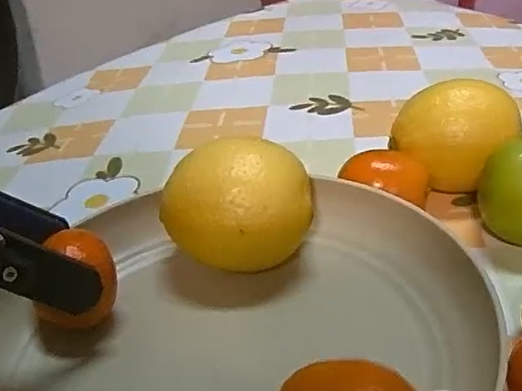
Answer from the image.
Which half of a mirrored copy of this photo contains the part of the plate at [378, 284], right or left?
left
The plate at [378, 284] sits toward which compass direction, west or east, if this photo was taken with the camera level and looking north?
east
